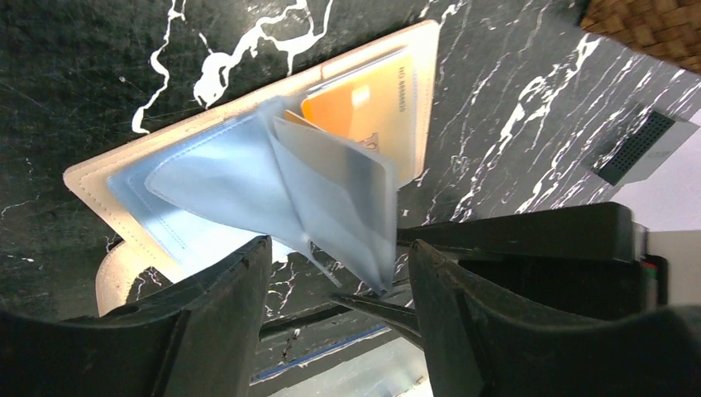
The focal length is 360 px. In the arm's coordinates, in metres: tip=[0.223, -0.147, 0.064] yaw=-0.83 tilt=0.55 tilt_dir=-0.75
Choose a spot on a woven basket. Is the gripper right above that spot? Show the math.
Woven basket: pixel (655, 25)
Where the gripper would land: (326, 227)
Gap right in the image ≈ 0.205 m
Gap up in the image ≈ 0.045 m
Image right, in the arm's axes = (cos(yaw), sin(yaw)) = (cos(-0.83), sin(-0.83)) = (0.675, -0.738)
Image up, in the arm's axes = (-sin(yaw), cos(yaw)) = (0.738, 0.675)
Move = gap right · image right + gap up · image up = 0.205 · (0.675, -0.738) + 0.045 · (0.738, 0.675) = (0.172, -0.121) m
Target = tip + move = (0.223, -0.147) + (0.172, -0.121) = (0.395, -0.268) m
Length of the move = √(0.172² + (-0.121)²) = 0.210 m
Lined up (within 0.02 m)? 0.210 ≥ 0.02, so no
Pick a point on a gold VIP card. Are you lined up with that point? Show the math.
Gold VIP card: pixel (361, 107)
Where the gripper would land: (326, 227)
Gap right in the image ≈ 0.035 m
Gap up in the image ≈ 0.032 m
Image right, in the arm's axes = (cos(yaw), sin(yaw)) = (cos(-0.83), sin(-0.83)) = (0.675, -0.738)
Image up, in the arm's axes = (-sin(yaw), cos(yaw)) = (0.738, 0.675)
Move = gap right · image right + gap up · image up = 0.035 · (0.675, -0.738) + 0.032 · (0.738, 0.675) = (0.047, -0.004) m
Target = tip + move = (0.223, -0.147) + (0.047, -0.004) = (0.270, -0.151) m
Length of the move = √(0.047² + (-0.004)²) = 0.047 m
Lined up (within 0.02 m)? 0.047 ≥ 0.02, so no
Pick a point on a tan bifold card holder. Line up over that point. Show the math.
Tan bifold card holder: pixel (106, 175)
Where the gripper would land: (326, 227)
Gap right in the image ≈ -0.069 m
Gap up in the image ≈ 0.034 m
Image right, in the arm's axes = (cos(yaw), sin(yaw)) = (cos(-0.83), sin(-0.83)) = (0.675, -0.738)
Image up, in the arm's axes = (-sin(yaw), cos(yaw)) = (0.738, 0.675)
Move = gap right · image right + gap up · image up = -0.069 · (0.675, -0.738) + 0.034 · (0.738, 0.675) = (-0.021, 0.074) m
Target = tip + move = (0.223, -0.147) + (-0.021, 0.074) = (0.202, -0.073) m
Length of the move = √((-0.021)² + 0.074²) = 0.077 m
Lined up before the move (within 0.02 m)? 0.077 ≥ 0.02, so no
